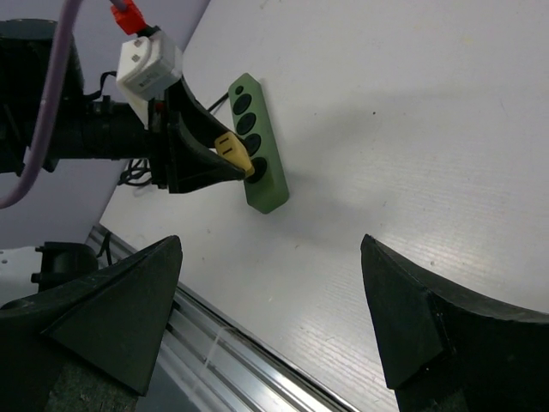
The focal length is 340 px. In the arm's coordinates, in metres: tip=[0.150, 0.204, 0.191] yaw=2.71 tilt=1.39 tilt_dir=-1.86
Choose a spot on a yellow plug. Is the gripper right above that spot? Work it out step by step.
Yellow plug: pixel (229, 148)
Going straight down, the gripper lands at: (415, 307)
Error right in the image ≈ -0.151 m
Error up in the image ≈ 0.180 m
Image right, in the arm's axes = (cos(yaw), sin(yaw)) = (cos(2.71), sin(2.71)) = (-0.908, 0.418)
Image up, in the arm's axes = (-sin(yaw), cos(yaw)) = (-0.418, -0.908)
Move = error right · image right + error up · image up = -0.151 · (-0.908, 0.418) + 0.180 · (-0.418, -0.908) = (0.062, -0.227) m
New position = tip + move = (0.150, 0.204) + (0.062, -0.227) = (0.212, -0.023) m
Distance to move = √(0.062² + (-0.227)²) = 0.235 m
Lined up (within 0.02 m)? 0.235 ≥ 0.02, so no
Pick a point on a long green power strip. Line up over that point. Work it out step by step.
Long green power strip: pixel (266, 188)
Going straight down, the gripper lands at: (415, 307)
Error right in the image ≈ -0.144 m
Error up in the image ≈ 0.150 m
Image right, in the arm's axes = (cos(yaw), sin(yaw)) = (cos(2.71), sin(2.71)) = (-0.908, 0.418)
Image up, in the arm's axes = (-sin(yaw), cos(yaw)) = (-0.418, -0.908)
Move = error right · image right + error up · image up = -0.144 · (-0.908, 0.418) + 0.150 · (-0.418, -0.908) = (0.068, -0.196) m
New position = tip + move = (0.150, 0.204) + (0.068, -0.196) = (0.218, 0.008) m
Distance to move = √(0.068² + (-0.196)²) = 0.207 m
Lined up already (within 0.02 m)? 0.207 ≥ 0.02, so no
